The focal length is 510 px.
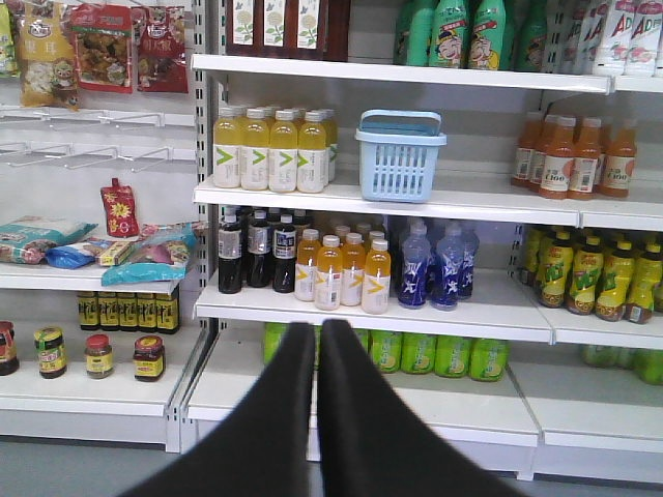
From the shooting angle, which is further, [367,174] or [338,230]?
[338,230]

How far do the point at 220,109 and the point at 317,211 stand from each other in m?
0.33

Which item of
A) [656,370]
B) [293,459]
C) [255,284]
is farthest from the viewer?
[656,370]

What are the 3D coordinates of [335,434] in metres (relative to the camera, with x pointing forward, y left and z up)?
(0.081, -0.003, -0.033)

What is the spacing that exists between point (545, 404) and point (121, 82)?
144.4 cm

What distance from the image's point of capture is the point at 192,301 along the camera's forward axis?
4.902 feet

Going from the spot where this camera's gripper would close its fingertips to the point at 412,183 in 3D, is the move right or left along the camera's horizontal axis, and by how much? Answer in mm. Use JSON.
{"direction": "right", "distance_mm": 191}

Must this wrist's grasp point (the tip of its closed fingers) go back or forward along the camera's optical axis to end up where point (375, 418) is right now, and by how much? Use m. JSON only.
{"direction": "back", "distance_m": 0.044}

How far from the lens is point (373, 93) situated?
1.32 m

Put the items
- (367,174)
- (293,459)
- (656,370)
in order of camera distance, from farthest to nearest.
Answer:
(656,370) > (367,174) > (293,459)

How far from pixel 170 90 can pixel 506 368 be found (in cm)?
126.6

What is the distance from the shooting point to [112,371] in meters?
1.43

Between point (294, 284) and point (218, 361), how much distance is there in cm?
36.4

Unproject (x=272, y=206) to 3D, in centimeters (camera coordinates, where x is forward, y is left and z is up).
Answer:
(113.3, 9.6, 4.8)

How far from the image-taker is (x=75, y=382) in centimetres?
137.8

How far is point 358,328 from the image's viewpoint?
1.14 m

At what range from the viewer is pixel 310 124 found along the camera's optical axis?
105.8 centimetres

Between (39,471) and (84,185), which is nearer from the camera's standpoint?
(39,471)

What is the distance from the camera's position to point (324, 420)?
9.6 cm

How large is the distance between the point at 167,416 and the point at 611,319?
1.13 m

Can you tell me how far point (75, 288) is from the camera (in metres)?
1.27

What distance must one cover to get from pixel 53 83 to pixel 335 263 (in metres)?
0.93

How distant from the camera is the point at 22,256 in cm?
130.4

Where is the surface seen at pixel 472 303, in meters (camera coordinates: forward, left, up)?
(1.229, -0.375, -0.182)

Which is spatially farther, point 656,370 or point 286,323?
point 656,370

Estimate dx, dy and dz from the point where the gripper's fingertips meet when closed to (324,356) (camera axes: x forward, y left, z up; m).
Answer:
(-0.016, -0.001, 0.004)

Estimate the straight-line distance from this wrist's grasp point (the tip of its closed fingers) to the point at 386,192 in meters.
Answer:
0.92
